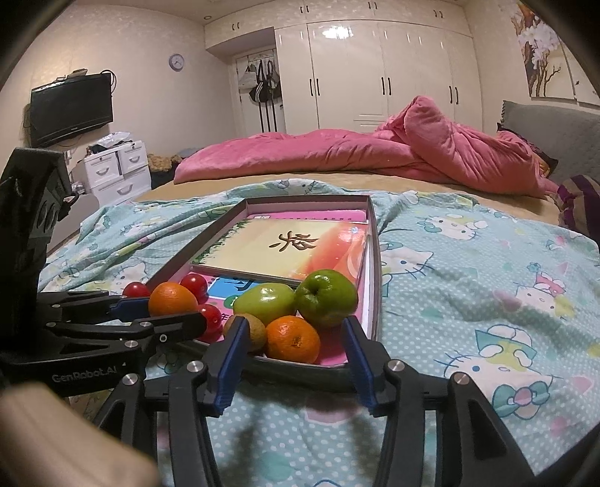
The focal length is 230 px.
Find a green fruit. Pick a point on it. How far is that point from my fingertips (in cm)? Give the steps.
Where the fingertips would meet: at (299, 325), depth ≈ 12.9 cm
Green fruit: at (326, 296), depth ≈ 14.9 cm
Forward = object depth - fingertip depth = 14.9 - 12.9 = 2.0 cm
Right of the fingertips ≈ 1.7 cm
Down from the fingertips ≈ -1.4 cm
Distance = sqrt(forward^2 + right^2 + down^2) = sqrt(2.0^2 + 1.7^2 + (-1.4)^2) = 3.0 cm
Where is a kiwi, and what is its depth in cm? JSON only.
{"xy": [257, 328], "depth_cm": 13.5}
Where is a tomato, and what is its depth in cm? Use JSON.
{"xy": [134, 290], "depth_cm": 17.1}
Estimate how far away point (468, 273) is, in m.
0.19
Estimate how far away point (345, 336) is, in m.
0.10
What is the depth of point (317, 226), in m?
0.32
